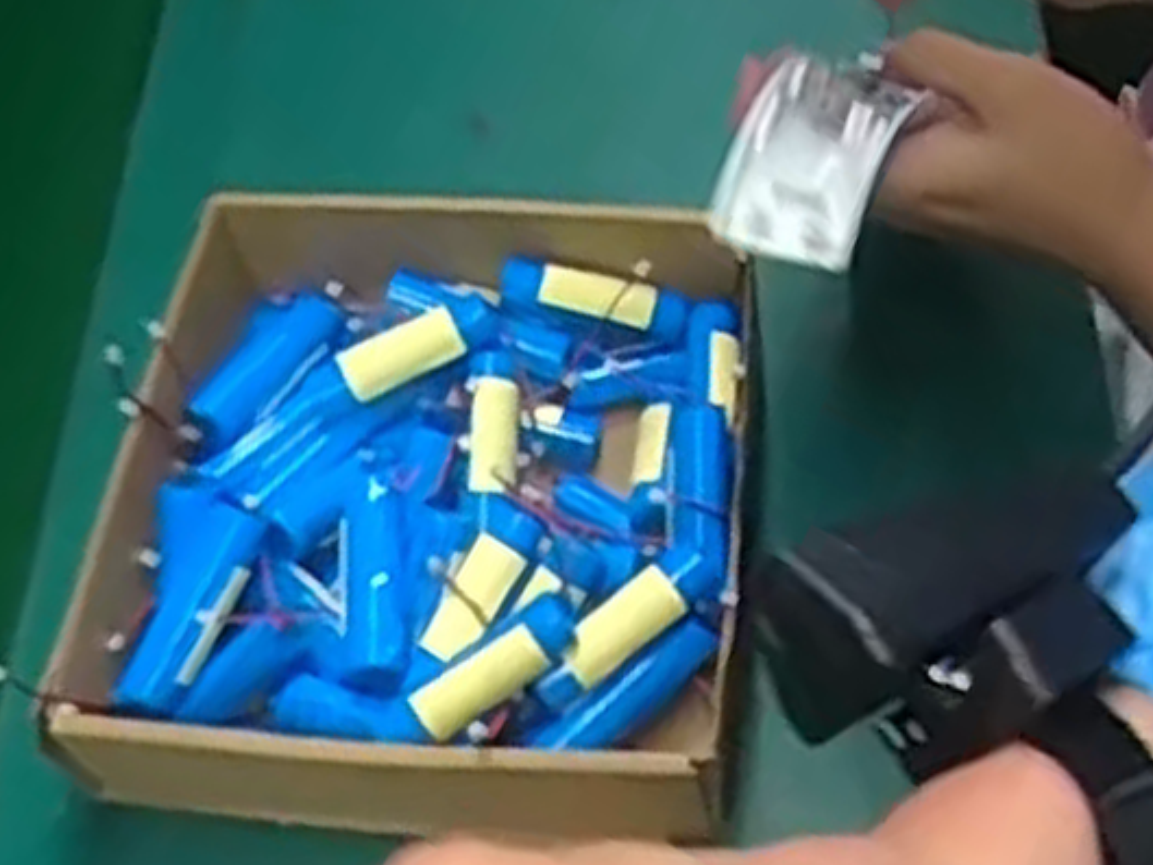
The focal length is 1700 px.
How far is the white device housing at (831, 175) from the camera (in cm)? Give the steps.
Edge pixels: (858, 62), (766, 260)
Physical span ≈ 6.4 cm
Apparent span = √((858 - 766)² + (260 - 62)²) = 218 px
Depth = focal length · physical span / apparent span = 1700 · 6.4 / 218 = 49.9 cm
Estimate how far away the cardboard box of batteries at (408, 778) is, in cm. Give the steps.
Edge pixels: (44, 668), (739, 668)
Physical span ≈ 21.7 cm
Apparent span = 739 - 44 = 695 px
Depth = focal length · physical span / apparent span = 1700 · 21.7 / 695 = 53.1 cm
